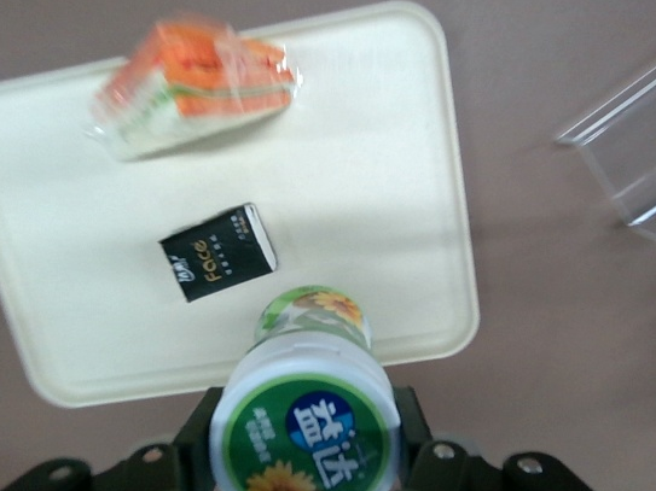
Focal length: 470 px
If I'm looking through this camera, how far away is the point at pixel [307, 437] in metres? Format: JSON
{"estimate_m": 0.123}
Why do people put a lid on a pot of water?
A lid traps heat, so the water boils faster.
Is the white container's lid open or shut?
The end of the container isn't clearly shown, so I can't tell for sure.
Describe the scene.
A pale tray lies on a greyish-brown surface with a clear-wrapped orange and white item and a small black packet on it. A white container with a green label is at the bottom, between black gripper parts. Part of a clear plastic object shows at the right edge.
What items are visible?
White container, tray, black packet, wrapped orange item, clear plastic object, gripper
